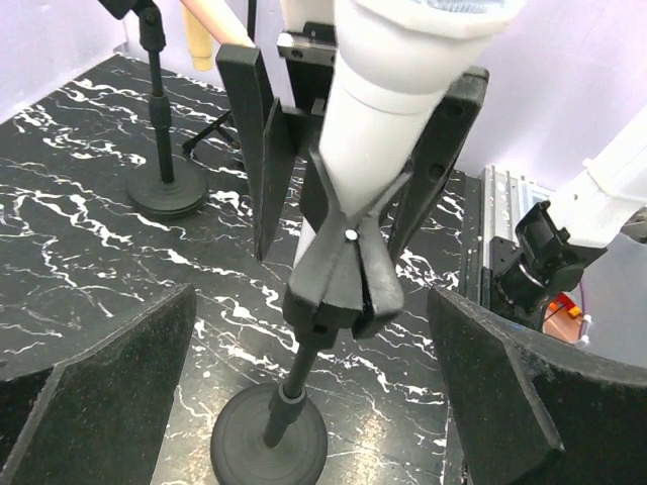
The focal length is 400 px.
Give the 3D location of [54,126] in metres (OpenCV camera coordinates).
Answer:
(-0.397, -0.180, 0.593)

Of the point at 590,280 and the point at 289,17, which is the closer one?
the point at 289,17

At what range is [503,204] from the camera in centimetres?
68.4

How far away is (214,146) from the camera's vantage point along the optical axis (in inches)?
25.01

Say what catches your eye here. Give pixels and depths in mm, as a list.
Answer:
- clip (344, 273): 135 mm

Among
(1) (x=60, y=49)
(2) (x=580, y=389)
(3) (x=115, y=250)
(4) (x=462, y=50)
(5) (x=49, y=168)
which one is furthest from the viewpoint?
(1) (x=60, y=49)

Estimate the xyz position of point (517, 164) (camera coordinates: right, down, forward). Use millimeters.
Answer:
(373, -152, 730)

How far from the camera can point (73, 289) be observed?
436mm

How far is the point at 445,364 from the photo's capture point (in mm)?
131

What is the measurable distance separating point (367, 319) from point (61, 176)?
55.5cm

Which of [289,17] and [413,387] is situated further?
[413,387]

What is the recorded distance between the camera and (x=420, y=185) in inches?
7.93

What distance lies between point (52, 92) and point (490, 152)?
765 millimetres

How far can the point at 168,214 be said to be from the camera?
20.35 inches

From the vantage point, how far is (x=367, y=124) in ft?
0.414

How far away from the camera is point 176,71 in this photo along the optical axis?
756 mm

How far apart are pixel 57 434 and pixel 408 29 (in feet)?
0.373

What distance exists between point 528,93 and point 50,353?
73.7 centimetres
